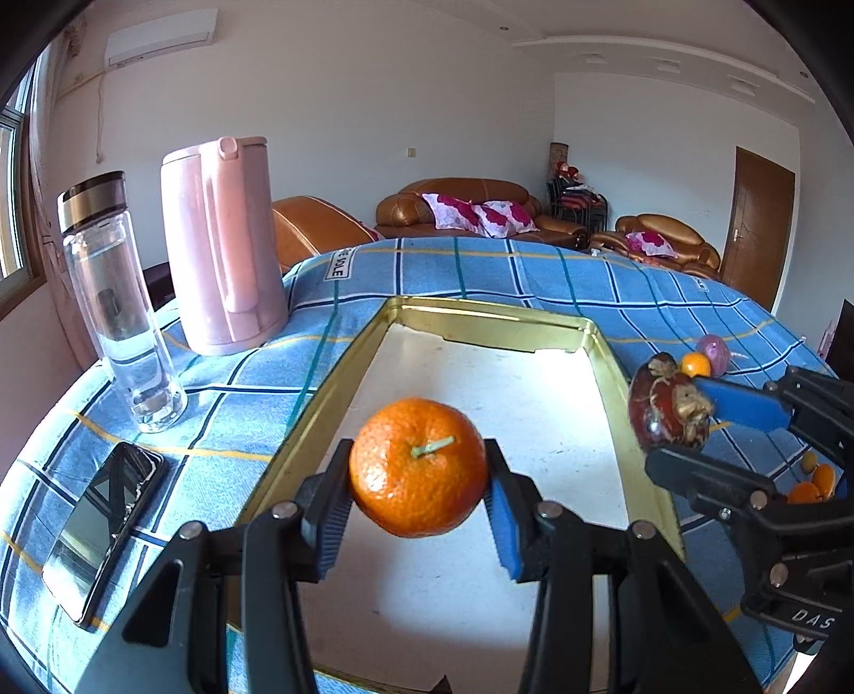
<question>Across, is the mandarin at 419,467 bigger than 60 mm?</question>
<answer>no</answer>
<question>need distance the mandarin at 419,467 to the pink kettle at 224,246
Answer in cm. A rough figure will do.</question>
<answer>about 24 cm</answer>
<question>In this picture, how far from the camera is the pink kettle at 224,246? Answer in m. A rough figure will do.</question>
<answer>about 0.22 m</answer>
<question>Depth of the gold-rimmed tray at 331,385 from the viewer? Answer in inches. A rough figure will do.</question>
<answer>about 8 in</answer>
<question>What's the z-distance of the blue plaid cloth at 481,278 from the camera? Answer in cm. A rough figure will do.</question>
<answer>about 40 cm</answer>
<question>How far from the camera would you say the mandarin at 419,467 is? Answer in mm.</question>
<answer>about 87 mm</answer>
